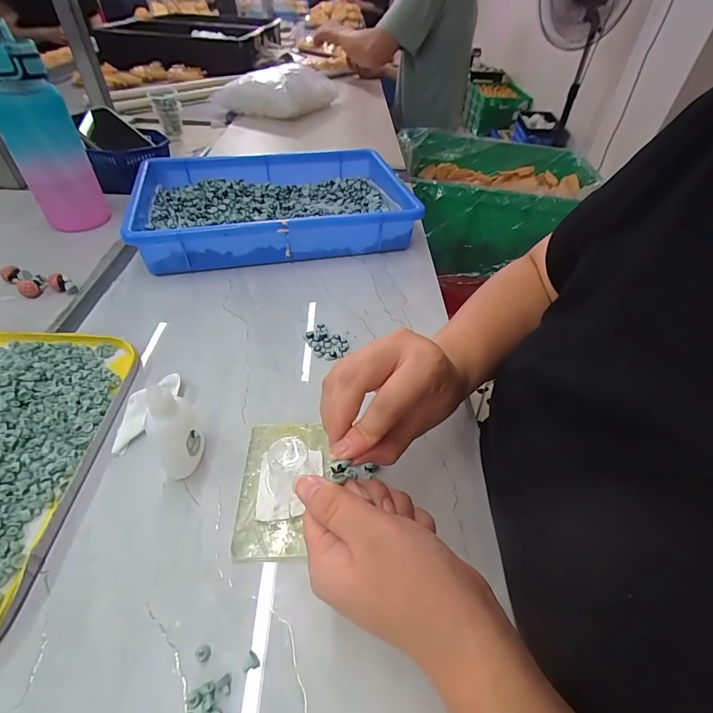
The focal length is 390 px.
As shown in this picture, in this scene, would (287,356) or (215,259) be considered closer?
(287,356)

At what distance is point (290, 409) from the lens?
0.348m

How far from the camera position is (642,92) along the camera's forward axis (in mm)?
1863

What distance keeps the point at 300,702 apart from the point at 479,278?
980 mm

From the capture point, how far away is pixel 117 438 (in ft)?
1.035

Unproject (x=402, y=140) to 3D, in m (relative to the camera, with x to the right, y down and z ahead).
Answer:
(0.131, -0.611, 1.101)

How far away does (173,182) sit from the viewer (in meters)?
0.610

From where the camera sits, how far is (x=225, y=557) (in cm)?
26.2

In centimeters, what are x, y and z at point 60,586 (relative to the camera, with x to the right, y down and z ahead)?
(-18.6, 14.5, 24.5)

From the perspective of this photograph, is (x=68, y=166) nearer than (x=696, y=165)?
No

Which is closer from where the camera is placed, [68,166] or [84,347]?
[84,347]

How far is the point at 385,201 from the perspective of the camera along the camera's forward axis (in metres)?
0.598

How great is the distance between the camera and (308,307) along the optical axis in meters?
0.451

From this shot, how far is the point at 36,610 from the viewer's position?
9.33 inches

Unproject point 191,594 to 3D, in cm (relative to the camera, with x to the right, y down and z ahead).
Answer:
(-10.4, 15.0, 24.6)

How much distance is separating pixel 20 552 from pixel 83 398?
12.2 centimetres

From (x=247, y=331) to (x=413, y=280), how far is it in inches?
8.66

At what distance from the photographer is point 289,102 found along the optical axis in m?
0.964

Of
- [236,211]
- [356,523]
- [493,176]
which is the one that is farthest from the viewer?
[493,176]

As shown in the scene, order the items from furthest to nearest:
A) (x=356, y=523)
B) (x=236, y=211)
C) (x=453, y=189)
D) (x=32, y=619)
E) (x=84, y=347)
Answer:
1. (x=453, y=189)
2. (x=236, y=211)
3. (x=84, y=347)
4. (x=32, y=619)
5. (x=356, y=523)

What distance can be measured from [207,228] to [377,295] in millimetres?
211

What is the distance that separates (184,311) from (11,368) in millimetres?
160

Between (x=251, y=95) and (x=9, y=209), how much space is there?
65.6 cm
